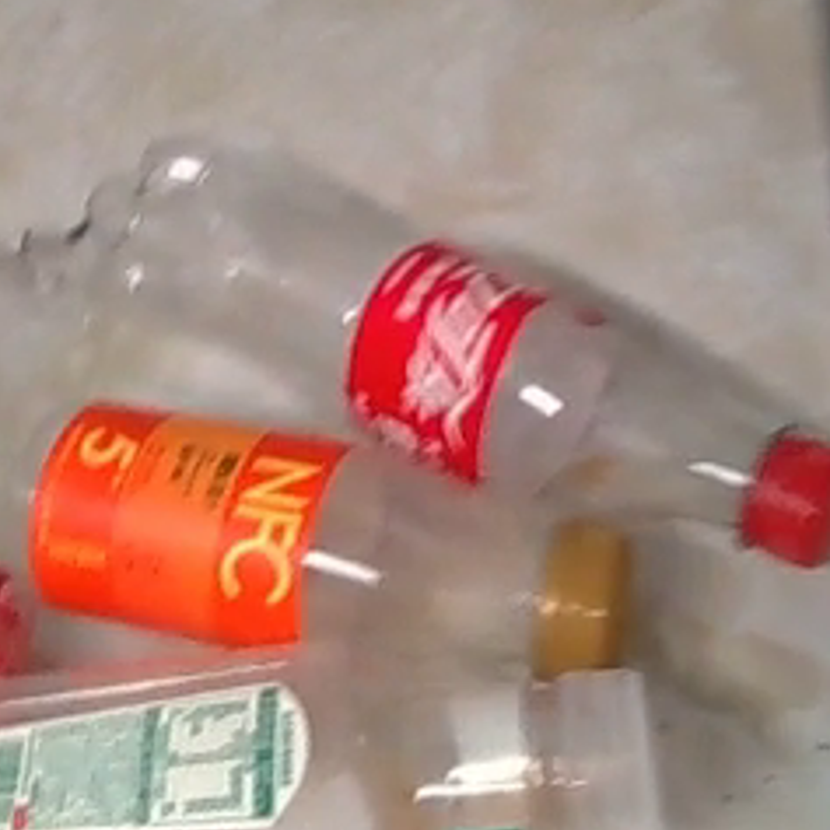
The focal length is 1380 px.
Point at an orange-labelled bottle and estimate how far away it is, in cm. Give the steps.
Location: (204, 523)
Edge pixels: (28, 502), (630, 596)
Apparent size = sqrt((630 - 28)**2 + (596 - 502)**2) = 609 px
Real size ~ 15.2 cm
Depth = focal length * real size / apparent size = 1380 * 15.2 / 609 = 34.4 cm
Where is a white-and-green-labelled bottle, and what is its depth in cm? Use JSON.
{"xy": [166, 786], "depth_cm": 29.5}
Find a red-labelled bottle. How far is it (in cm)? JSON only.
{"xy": [460, 358], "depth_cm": 34.8}
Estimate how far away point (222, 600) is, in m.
0.334
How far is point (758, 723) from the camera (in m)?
0.333
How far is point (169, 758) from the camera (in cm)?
29.9
